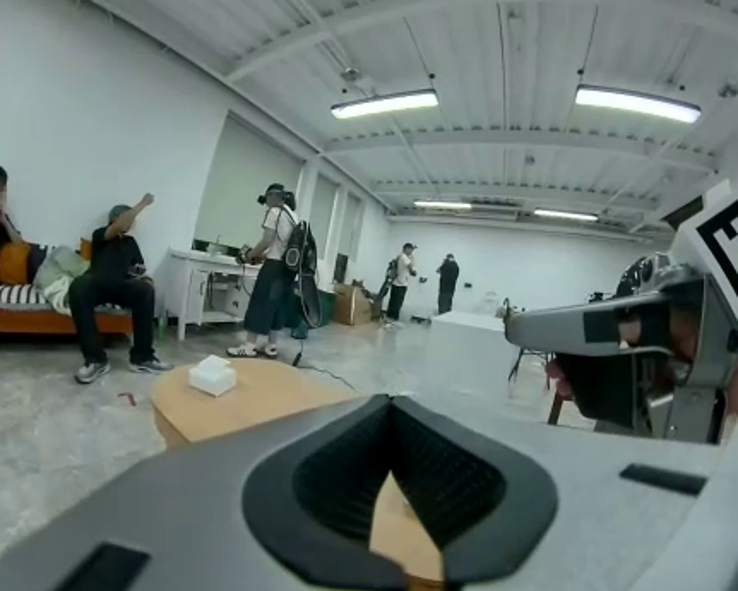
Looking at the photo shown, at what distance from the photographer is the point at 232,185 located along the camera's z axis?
9.241 feet

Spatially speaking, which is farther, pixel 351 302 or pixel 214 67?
pixel 351 302

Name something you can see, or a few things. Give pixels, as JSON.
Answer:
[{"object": "orange sofa", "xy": [17, 305]}]

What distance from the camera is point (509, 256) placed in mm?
4405

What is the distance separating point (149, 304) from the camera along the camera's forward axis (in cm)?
142.5

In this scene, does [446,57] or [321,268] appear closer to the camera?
[446,57]

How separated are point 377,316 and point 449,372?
315.2 cm

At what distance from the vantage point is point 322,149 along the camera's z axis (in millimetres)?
3594

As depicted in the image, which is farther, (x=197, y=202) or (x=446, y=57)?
(x=197, y=202)

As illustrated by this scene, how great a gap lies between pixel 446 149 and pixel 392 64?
5.462 feet

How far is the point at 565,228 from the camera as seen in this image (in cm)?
395.4

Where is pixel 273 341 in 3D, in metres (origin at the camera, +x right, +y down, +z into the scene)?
(-0.846, 0.413, 2.232)

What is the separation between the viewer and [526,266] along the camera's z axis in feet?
14.137

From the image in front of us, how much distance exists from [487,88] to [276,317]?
295.5 centimetres

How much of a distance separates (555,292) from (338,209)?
173.14 inches

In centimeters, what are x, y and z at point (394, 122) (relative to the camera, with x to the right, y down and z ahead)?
(27.4, -201.1, 261.6)

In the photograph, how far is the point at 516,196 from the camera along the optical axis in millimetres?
3832

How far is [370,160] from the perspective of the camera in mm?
4025
